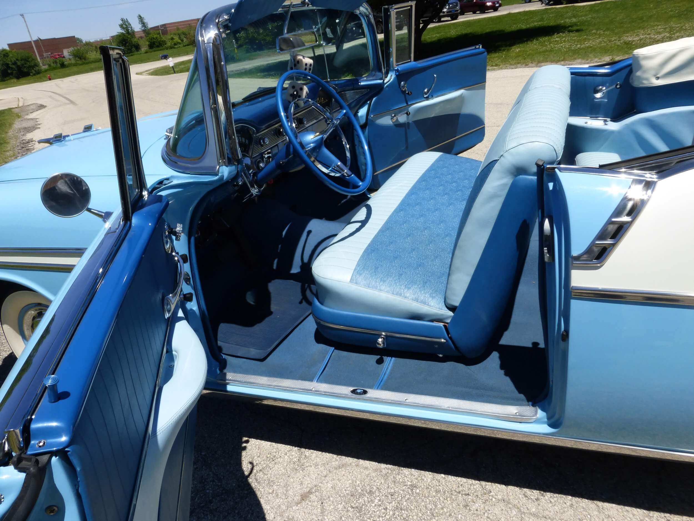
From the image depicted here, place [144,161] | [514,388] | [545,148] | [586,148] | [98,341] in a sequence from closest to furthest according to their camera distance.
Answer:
[98,341]
[545,148]
[514,388]
[144,161]
[586,148]

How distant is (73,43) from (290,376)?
12.4 feet

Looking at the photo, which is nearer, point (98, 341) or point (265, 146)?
point (98, 341)

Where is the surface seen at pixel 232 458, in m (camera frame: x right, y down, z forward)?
(-0.51, 0.87, 2.27)

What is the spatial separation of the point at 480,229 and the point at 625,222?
0.44m

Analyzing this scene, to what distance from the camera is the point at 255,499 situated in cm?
205

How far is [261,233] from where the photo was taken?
2963mm

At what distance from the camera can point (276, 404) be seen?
209 cm

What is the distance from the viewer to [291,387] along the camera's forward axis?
2.03 m

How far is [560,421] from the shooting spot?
162 centimetres

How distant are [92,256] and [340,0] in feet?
6.23

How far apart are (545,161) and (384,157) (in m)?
2.23

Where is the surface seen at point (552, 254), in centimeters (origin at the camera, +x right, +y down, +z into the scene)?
(62, -2, 155)

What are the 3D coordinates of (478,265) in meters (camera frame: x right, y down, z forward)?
(0.44, 0.02, 1.72)

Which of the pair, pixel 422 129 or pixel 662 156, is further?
pixel 422 129

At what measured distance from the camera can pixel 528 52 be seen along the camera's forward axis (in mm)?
11156

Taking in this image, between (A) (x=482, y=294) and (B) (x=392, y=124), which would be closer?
(A) (x=482, y=294)

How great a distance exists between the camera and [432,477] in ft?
6.68

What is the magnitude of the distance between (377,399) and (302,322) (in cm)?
74

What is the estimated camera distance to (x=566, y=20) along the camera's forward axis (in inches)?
595

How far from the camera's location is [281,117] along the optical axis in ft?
6.69

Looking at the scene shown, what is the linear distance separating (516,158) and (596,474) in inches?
50.9

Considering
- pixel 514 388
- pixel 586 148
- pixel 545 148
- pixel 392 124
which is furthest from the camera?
pixel 392 124
